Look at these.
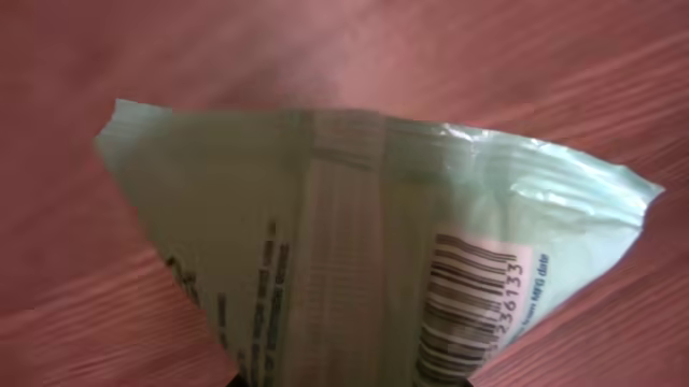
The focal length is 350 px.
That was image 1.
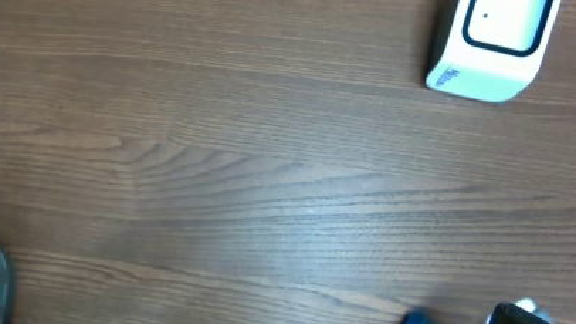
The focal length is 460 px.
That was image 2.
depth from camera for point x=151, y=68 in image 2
476 millimetres
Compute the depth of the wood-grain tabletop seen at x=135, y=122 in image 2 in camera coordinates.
463 millimetres
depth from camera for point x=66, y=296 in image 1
241 millimetres
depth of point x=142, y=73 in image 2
474 millimetres
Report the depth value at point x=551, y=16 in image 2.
449 millimetres
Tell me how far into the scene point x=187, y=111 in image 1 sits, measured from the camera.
229 millimetres
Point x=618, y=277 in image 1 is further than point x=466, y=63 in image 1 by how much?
41 millimetres
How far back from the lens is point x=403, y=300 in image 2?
458 millimetres
